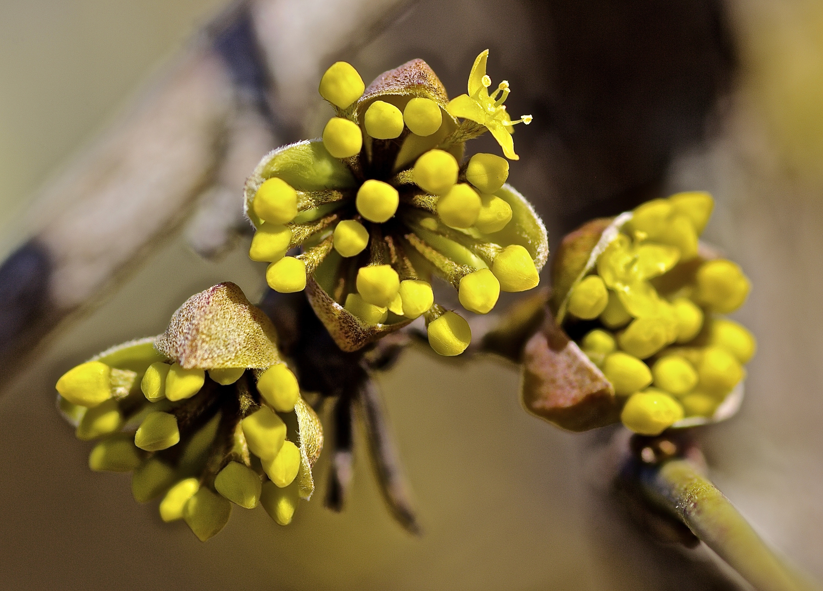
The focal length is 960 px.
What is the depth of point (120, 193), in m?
0.048
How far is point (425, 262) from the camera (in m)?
0.038
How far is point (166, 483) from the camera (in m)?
0.037
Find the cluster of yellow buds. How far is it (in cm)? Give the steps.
Position in the image: (396, 209)
Edges: (250, 253), (507, 174)
Size in pixels = √((507 − 250)² + (253 − 174)²) = 269 px
Actual size ≈ 1.0 cm
Depth = focal length × actual size ÷ size in pixels = 960 × 1.0 ÷ 269 = 3.6 cm
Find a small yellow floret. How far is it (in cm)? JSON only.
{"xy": [650, 412], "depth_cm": 3.9}
